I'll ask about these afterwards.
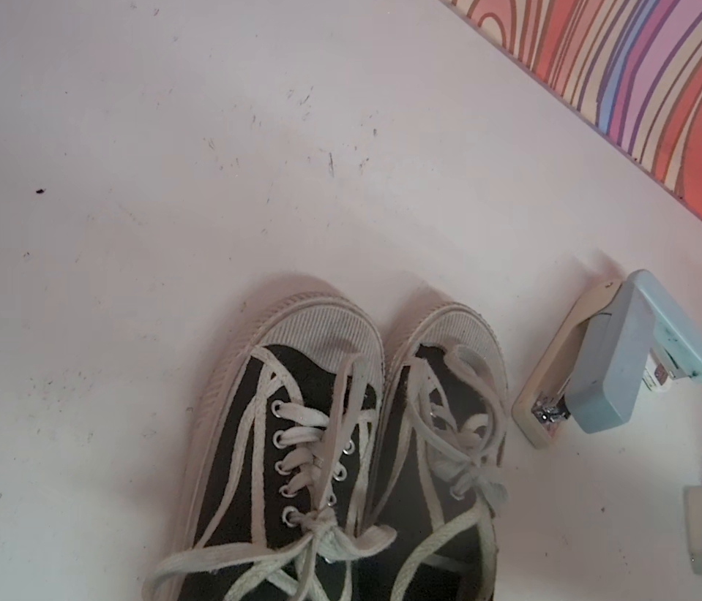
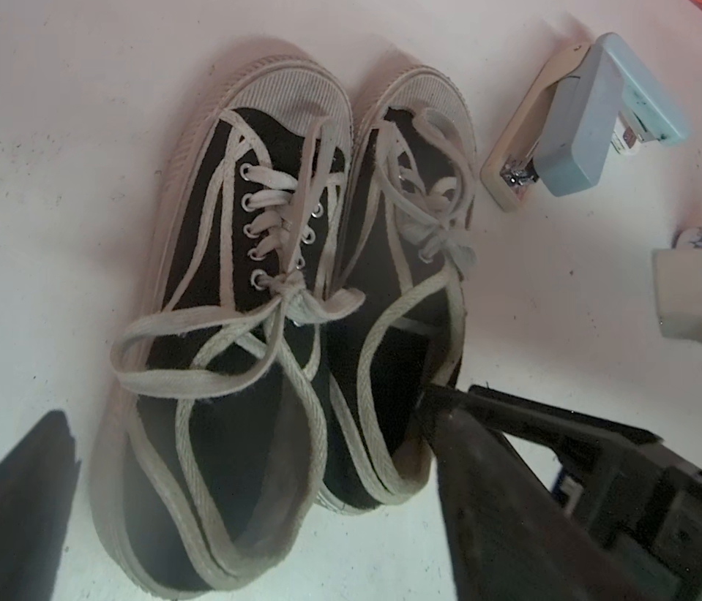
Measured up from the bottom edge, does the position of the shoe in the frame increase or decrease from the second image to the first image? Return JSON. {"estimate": "decrease"}
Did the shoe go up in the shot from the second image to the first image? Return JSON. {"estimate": "no"}
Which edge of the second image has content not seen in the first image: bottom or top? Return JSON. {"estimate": "bottom"}
